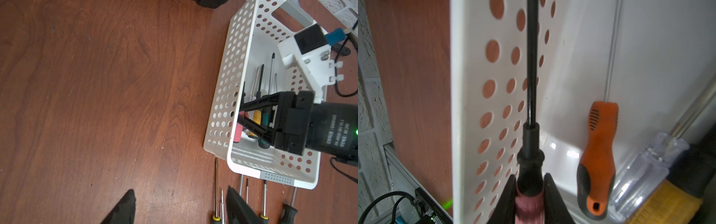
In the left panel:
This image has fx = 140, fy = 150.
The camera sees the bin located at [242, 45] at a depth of 23.3 cm.
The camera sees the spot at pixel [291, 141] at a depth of 17.6 cm.
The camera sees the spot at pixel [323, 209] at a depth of 38.9 cm.
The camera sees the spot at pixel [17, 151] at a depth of 18.7 cm.
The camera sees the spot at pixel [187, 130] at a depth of 26.5 cm.
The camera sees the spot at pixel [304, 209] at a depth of 36.3 cm.
